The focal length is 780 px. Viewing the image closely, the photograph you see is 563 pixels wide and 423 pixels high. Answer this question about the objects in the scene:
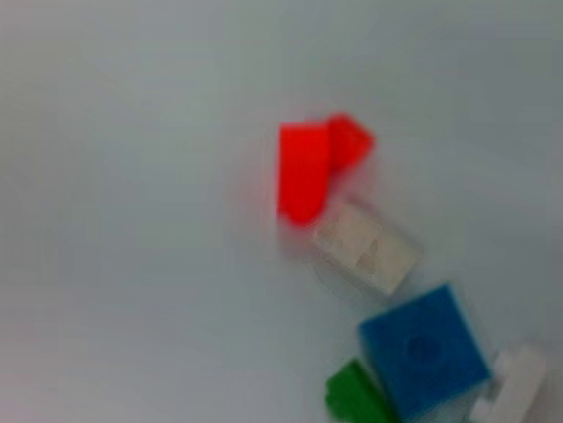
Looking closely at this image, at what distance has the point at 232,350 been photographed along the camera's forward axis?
243 millimetres

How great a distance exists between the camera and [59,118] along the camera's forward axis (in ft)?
0.847

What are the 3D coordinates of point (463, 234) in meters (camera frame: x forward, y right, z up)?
(0.256, 0.060, -0.008)

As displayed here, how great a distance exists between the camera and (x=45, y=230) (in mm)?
249

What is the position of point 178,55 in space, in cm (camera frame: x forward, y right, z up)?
(26.6, -3.5, 5.3)

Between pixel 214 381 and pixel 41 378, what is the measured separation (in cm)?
5.1

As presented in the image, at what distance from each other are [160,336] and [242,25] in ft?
0.358

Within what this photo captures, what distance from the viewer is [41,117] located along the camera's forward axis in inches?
10.15

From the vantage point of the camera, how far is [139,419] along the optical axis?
0.773ft

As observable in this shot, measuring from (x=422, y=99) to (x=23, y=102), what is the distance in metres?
0.133

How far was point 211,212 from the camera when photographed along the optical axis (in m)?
0.253

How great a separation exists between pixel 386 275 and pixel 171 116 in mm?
88

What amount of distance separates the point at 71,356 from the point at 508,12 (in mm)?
189

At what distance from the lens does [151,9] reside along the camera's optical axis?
26.9 centimetres

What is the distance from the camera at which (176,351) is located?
242 millimetres

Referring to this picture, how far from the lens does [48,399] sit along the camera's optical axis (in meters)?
0.236

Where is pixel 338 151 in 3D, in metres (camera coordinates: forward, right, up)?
(0.248, 0.018, 0.019)

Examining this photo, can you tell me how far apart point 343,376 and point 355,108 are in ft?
0.297
